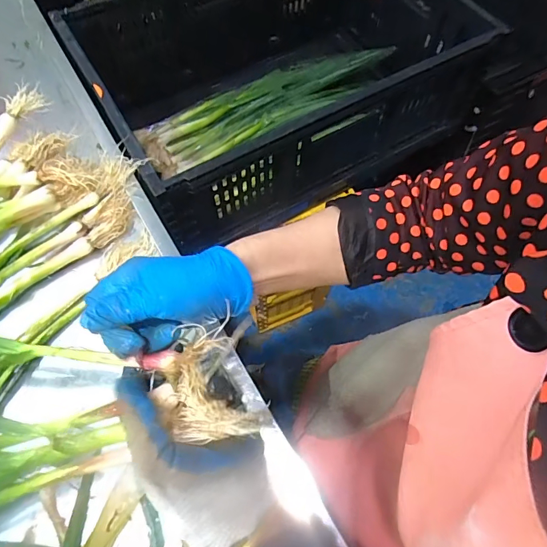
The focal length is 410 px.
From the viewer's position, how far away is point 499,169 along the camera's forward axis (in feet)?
0.933

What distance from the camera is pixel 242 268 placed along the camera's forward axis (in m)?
0.330

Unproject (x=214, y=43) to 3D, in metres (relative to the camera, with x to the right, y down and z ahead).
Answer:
(-0.115, -0.450, 0.778)

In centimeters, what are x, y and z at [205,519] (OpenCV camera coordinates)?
(-4.4, 15.8, 26.8)

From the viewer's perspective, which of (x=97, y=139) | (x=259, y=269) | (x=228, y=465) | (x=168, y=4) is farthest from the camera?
(x=168, y=4)

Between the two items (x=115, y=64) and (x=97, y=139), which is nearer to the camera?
(x=97, y=139)

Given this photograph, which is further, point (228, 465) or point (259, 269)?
point (259, 269)

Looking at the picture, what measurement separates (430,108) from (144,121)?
0.546 metres

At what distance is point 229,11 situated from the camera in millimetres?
753

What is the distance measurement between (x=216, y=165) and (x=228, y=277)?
224mm

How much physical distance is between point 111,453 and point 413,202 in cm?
32.4

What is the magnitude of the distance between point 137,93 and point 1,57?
219mm

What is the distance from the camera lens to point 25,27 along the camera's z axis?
0.634 meters

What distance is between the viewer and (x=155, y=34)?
709mm

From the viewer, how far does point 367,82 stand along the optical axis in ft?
2.605

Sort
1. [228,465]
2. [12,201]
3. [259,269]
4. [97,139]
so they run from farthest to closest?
[97,139]
[12,201]
[259,269]
[228,465]

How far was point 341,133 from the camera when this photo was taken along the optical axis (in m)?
0.617

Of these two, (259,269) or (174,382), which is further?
(259,269)

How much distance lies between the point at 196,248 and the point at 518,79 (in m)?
0.719

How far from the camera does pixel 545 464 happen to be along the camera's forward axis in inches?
6.26

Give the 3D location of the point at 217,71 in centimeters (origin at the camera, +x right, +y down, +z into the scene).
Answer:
(-11.5, -41.5, 82.0)

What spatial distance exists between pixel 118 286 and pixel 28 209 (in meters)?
0.227

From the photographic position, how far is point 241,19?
2.560 ft
